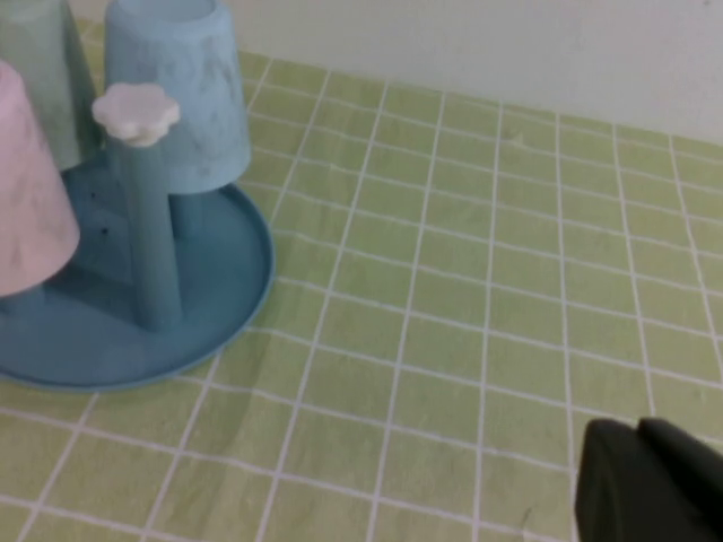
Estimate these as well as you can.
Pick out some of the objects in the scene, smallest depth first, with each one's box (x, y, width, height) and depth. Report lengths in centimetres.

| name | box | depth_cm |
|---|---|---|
| pink cup | [0, 60, 79, 237] | 29.4 |
| light blue cup | [105, 0, 146, 194] | 31.1 |
| green cup | [0, 0, 102, 171] | 31.3 |

